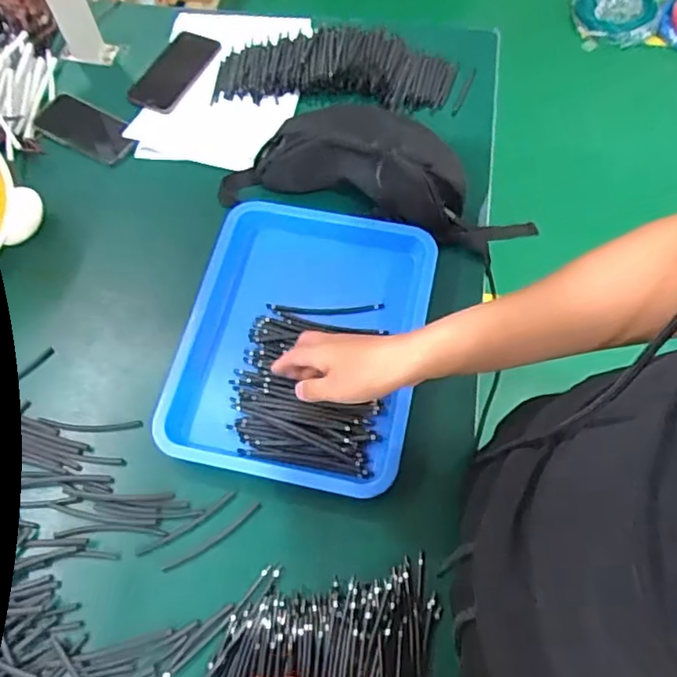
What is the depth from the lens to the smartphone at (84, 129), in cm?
84.3
